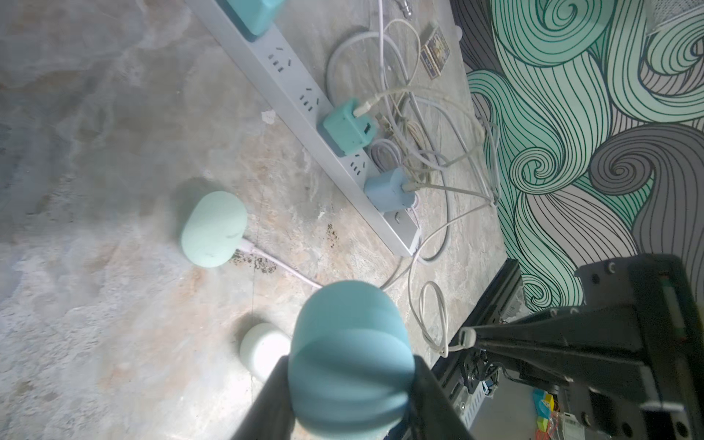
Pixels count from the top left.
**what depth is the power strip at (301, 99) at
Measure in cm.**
25.2 cm

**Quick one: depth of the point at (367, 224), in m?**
0.339 m

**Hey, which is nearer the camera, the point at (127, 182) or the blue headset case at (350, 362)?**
the blue headset case at (350, 362)

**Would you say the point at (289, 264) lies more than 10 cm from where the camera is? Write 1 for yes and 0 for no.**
1

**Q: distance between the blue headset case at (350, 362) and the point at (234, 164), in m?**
0.216 m

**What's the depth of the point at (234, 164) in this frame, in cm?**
23.6 cm

